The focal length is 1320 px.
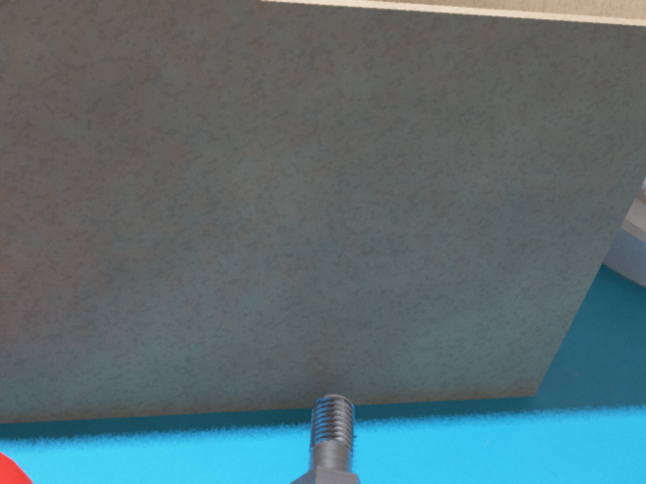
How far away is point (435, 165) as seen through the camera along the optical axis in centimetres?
54.7

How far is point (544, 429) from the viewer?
0.66 meters

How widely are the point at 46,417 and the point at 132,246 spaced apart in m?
0.10

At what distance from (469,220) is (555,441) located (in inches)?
5.68

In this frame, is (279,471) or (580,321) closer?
(279,471)

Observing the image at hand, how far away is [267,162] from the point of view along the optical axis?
51.9 centimetres

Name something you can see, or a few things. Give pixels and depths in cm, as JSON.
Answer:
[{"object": "bolt", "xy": [331, 443], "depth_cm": 58.2}]

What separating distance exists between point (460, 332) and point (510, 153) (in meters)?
0.11

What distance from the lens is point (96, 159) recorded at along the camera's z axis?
1.620 feet

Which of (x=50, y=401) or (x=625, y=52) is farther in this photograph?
(x=50, y=401)

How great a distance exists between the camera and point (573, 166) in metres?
0.57

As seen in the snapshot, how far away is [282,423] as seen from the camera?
0.62 m

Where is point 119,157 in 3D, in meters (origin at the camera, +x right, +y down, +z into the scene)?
(-0.077, -0.032, 0.496)

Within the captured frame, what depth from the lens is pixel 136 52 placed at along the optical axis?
467 mm

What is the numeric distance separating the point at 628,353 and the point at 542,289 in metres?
0.12

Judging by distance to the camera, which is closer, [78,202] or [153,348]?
[78,202]

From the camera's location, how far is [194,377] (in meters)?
0.59

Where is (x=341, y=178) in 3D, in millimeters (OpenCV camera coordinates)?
(8, -26, 536)
